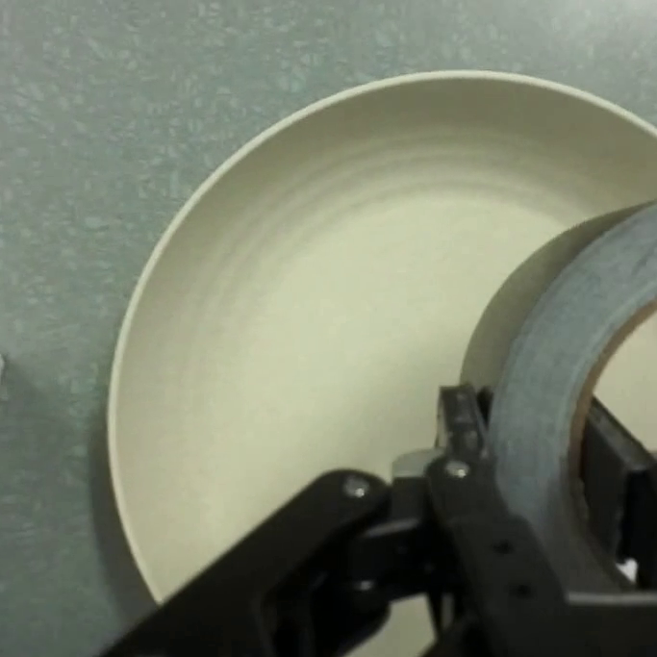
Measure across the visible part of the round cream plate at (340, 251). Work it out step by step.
Physical span ≈ 21.0 cm
Edge pixels: (117, 499), (561, 86)
Span in pixels = sqrt((561 - 117)^2 + (499 - 86)^2) = 606 px
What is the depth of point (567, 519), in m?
0.146
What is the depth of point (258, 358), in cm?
27.5
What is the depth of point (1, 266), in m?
0.270
